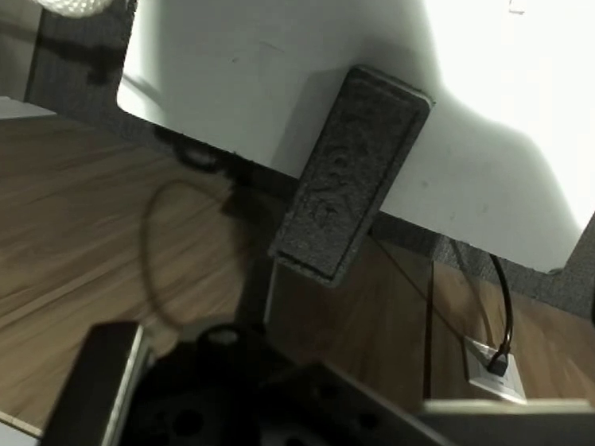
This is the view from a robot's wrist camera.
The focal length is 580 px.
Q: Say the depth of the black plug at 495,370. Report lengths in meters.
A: 0.819 m
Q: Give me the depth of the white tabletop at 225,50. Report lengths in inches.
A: 14.0 in
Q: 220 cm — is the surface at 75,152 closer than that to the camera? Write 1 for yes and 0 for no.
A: 1
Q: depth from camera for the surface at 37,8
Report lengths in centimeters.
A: 125.5 cm
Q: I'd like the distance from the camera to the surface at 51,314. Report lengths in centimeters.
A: 61.2 cm
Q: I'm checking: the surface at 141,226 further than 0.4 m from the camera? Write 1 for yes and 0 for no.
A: 1
